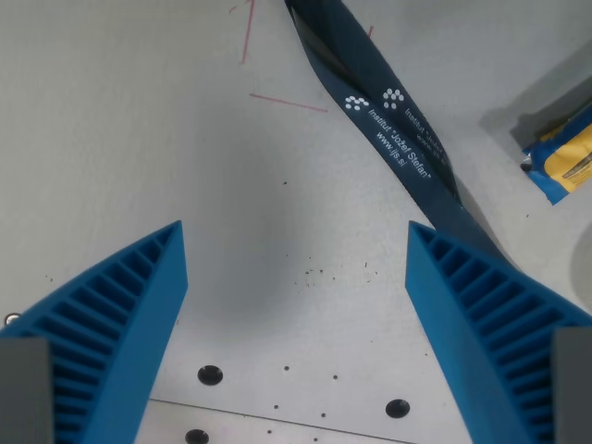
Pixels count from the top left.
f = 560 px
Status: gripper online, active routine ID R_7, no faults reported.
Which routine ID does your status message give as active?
R_7

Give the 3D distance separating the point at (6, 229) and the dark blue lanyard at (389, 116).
24.6 cm

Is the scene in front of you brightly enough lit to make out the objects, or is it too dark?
Bright enough

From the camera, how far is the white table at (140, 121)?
32.4 cm

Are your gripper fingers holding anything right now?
No, they're empty

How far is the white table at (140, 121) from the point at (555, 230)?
26.4 cm

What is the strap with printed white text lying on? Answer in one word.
Table

